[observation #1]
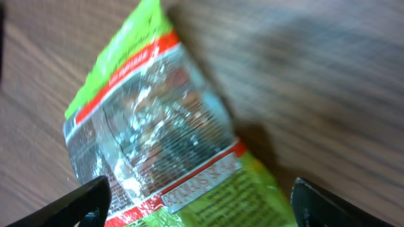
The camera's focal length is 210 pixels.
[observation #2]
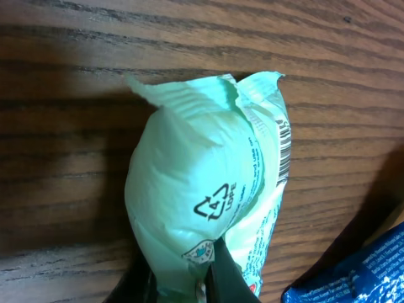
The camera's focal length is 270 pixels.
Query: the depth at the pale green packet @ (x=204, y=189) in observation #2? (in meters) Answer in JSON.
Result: {"value_m": 0.075}
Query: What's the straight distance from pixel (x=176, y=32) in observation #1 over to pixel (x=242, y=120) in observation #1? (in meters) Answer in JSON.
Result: {"value_m": 0.076}
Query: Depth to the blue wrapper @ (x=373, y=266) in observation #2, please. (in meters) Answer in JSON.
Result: {"value_m": 0.163}
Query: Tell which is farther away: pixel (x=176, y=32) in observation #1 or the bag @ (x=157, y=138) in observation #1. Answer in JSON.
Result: {"value": "pixel (x=176, y=32) in observation #1"}
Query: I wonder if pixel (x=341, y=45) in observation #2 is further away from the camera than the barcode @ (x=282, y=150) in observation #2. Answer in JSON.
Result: {"value": true}
